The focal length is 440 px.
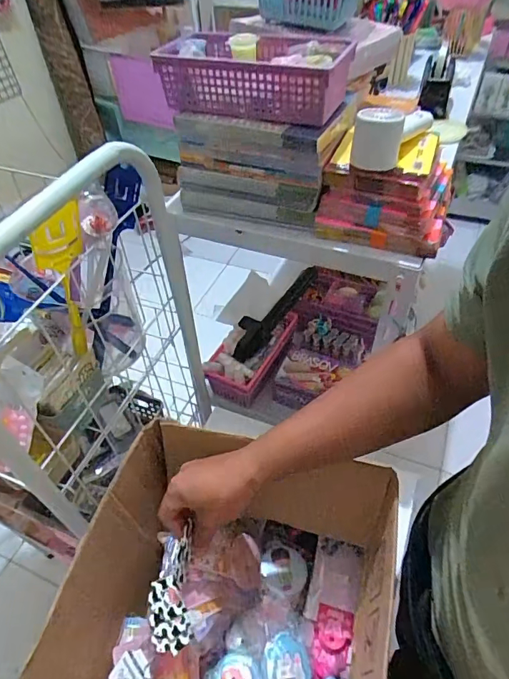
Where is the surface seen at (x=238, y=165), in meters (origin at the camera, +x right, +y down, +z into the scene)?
(-0.021, -0.232, 0.587)

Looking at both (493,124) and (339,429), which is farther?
(493,124)

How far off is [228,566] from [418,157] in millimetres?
568

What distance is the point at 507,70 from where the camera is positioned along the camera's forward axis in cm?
193.6

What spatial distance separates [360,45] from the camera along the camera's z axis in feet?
1.947

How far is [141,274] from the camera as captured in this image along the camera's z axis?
69.8 cm

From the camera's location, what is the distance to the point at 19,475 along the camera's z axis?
1.715ft

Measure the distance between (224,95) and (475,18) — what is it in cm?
91.4

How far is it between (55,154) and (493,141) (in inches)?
88.02

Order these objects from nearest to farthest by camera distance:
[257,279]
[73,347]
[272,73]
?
[272,73] < [73,347] < [257,279]

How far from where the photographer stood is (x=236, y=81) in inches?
21.04

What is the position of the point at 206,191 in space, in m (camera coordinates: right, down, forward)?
(-0.069, -0.212, 0.633)

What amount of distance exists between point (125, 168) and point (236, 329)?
510 millimetres

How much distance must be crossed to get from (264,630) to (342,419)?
0.302 meters

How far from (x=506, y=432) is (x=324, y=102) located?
42.7 centimetres

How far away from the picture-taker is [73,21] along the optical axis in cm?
215.7

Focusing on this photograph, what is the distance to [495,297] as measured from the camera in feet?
0.952

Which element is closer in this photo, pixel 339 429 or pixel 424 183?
pixel 339 429

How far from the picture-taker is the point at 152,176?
22.86 inches

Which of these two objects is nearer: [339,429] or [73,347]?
[339,429]

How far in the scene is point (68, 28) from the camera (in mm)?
2149

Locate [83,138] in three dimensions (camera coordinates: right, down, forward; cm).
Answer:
(-94.6, -111.2, 243.4)

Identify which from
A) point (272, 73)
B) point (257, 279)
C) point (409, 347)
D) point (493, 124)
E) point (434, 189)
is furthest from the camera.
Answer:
point (493, 124)
